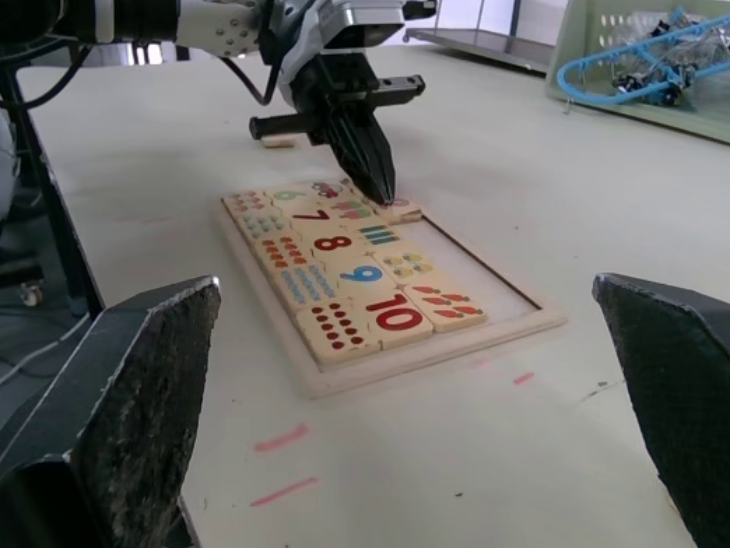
what is distance of the spot at pixel x=681, y=399 to the camera
Measure in inches.
Answer: 3.0 in.
What is the true 3D distance from the spot at pixel x=248, y=211 to the spot at pixel x=681, y=399 (inches)?
Answer: 11.6 in.
Please tell me the depth of the spot at pixel x=248, y=211 as seen from the camera. Measure in inches.
Answer: 13.4 in.
How far is the spot at pixel x=365, y=203 from where the picture was taken (inches)?
Answer: 14.0 in.
Given the spot at pixel x=258, y=176 and the spot at pixel x=214, y=452, return the one farther from the camera.
Answer: The spot at pixel x=258, y=176.
